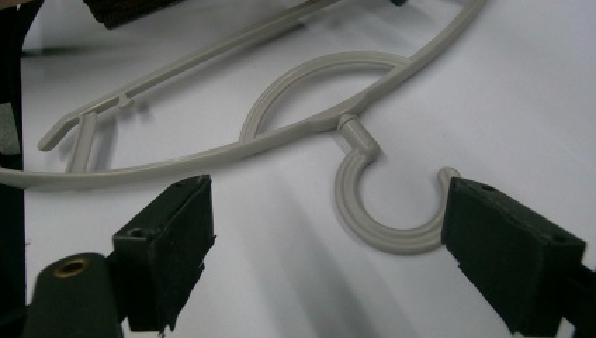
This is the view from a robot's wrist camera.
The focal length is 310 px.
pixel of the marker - no marker in this image
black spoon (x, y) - no black spoon in this image
